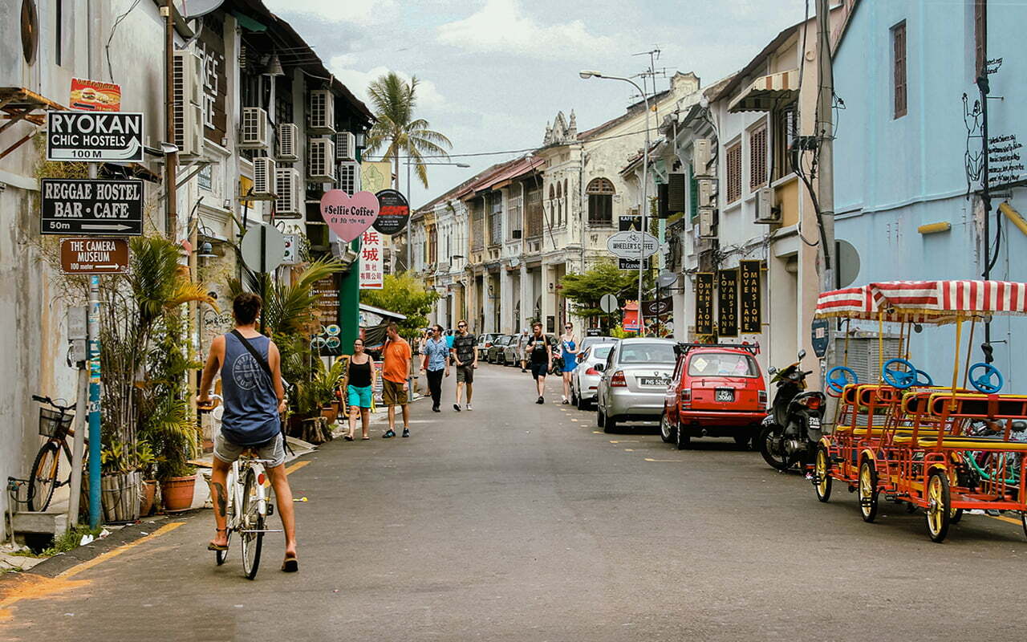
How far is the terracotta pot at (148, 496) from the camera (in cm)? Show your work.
Edges: (149, 479), (147, 516)
Real span ≈ 35.7 cm
Apparent span = √((149 − 147)² + (516 − 479)²) = 37 px
Focal length ≈ 1280 px
Distance from the camera = focal length × real span ÷ apparent span = 1280 × 35.7 ÷ 37 = 1235.0 cm
